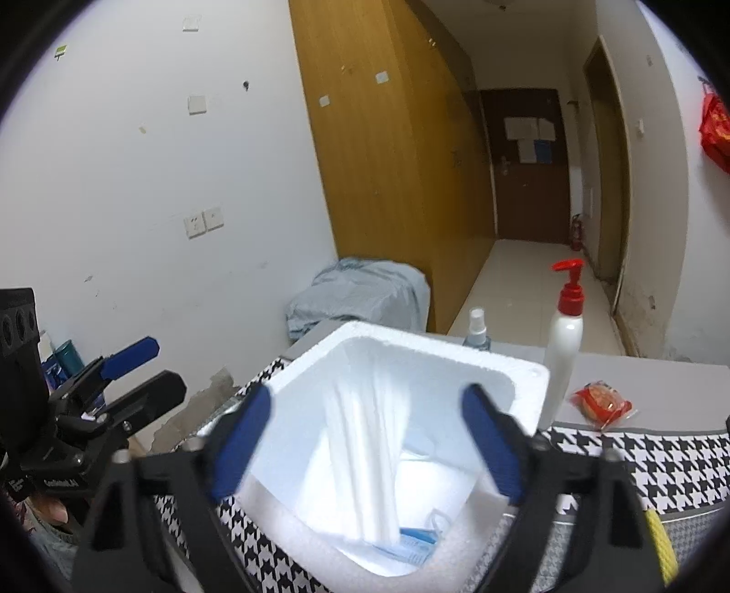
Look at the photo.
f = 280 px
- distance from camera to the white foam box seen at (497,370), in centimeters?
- roughly 16.5 cm
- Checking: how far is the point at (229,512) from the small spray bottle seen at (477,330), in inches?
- roughly 14.3 in
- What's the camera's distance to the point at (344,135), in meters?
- roughly 1.241 m
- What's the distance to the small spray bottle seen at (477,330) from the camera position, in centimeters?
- roughly 30.1 cm
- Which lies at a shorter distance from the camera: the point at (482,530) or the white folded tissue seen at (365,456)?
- the point at (482,530)
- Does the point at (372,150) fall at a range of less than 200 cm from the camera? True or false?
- true
